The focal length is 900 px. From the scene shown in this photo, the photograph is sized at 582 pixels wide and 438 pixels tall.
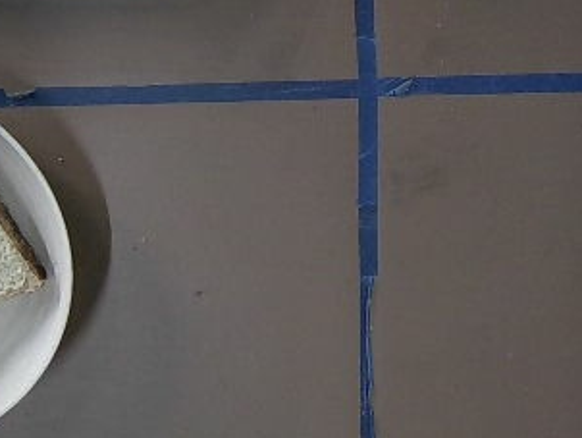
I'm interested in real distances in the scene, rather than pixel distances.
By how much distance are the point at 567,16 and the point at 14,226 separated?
0.308 m

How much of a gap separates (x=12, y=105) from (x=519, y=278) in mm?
285

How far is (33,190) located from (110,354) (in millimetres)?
102

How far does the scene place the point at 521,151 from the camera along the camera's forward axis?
18.41 inches

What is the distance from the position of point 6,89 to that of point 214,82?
0.359 ft

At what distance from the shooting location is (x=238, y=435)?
50.8cm

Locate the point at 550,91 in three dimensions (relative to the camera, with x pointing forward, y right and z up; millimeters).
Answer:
(460, 135, 66)

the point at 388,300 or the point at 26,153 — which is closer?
the point at 26,153

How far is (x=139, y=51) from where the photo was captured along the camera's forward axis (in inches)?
18.25

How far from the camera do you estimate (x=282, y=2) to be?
17.92 inches

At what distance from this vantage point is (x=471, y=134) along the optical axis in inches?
18.36

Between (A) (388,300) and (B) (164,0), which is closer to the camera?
(B) (164,0)

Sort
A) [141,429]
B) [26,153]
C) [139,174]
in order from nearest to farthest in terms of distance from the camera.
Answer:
[26,153] → [139,174] → [141,429]

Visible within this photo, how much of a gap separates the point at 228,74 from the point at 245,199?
0.067 m

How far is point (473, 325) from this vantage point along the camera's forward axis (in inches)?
19.26

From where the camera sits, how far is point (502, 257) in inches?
18.92

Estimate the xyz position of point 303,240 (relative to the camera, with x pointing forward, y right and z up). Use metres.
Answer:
(0.483, 0.007, -0.011)

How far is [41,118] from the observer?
474 mm

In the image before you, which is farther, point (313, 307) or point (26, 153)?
point (313, 307)

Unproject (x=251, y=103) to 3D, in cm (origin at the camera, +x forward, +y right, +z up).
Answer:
(46.7, -2.1, 6.1)

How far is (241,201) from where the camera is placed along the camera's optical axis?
479mm

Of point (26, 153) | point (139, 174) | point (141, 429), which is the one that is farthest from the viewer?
point (141, 429)

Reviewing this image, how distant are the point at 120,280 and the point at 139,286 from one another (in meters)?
0.011
